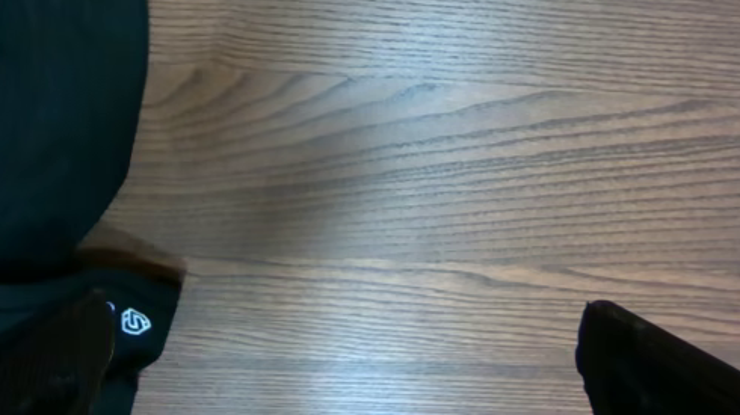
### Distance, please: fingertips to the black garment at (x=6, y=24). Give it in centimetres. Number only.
29.4

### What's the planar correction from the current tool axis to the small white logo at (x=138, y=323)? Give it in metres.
0.134 left, 0.167 down

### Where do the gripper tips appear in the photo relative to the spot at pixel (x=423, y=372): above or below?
above

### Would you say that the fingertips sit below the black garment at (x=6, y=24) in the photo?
yes

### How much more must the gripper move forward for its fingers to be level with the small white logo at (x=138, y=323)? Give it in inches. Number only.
6.2

